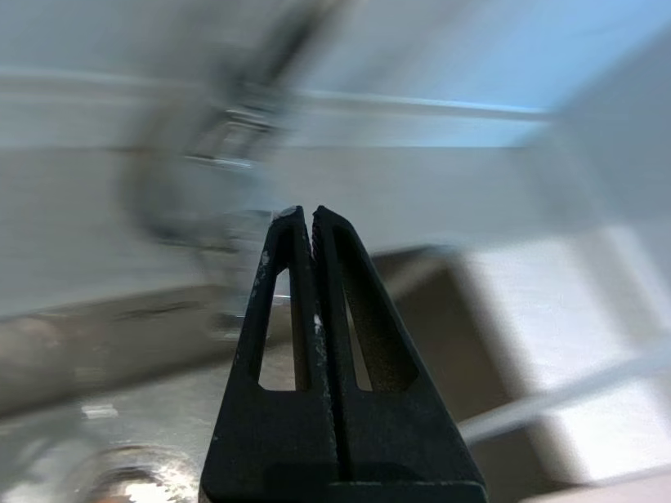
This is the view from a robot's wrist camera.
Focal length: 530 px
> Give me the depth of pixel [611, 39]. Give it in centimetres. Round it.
50
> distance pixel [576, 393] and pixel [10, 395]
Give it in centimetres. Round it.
43
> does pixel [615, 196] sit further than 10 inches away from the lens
yes
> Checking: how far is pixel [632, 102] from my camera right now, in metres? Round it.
0.52
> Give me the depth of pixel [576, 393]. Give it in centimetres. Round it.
47
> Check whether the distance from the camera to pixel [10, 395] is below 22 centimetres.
no
